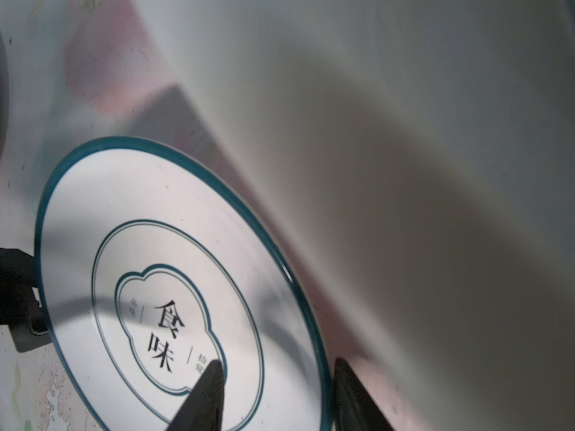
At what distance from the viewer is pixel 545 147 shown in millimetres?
82

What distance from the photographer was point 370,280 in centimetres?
10.4

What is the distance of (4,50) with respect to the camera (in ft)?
0.830

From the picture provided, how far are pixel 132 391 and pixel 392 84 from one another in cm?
20.6

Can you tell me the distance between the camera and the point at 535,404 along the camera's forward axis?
84mm

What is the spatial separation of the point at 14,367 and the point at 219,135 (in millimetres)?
372

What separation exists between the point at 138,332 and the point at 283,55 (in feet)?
0.533

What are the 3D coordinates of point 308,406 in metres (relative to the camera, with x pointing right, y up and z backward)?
(0.009, -0.078, -0.112)

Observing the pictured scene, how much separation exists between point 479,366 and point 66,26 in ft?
1.068

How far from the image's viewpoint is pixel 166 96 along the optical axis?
14.6cm

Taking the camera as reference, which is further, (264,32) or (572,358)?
(264,32)

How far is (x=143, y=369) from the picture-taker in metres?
0.151

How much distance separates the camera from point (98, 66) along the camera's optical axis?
0.180 m

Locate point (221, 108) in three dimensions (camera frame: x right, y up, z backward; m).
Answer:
(-0.033, 0.049, -0.127)

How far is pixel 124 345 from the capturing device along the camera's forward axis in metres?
0.153

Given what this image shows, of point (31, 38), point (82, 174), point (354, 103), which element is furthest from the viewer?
point (31, 38)

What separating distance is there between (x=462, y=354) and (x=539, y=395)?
0.021 meters

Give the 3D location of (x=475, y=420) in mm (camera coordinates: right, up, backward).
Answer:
(63, -65, -91)

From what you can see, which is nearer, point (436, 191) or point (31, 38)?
point (436, 191)

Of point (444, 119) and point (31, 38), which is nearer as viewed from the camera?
point (444, 119)

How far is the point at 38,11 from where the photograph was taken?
220 mm

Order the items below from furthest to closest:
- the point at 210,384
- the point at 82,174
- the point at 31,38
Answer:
the point at 31,38 > the point at 82,174 > the point at 210,384

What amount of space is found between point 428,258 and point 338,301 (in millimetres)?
37
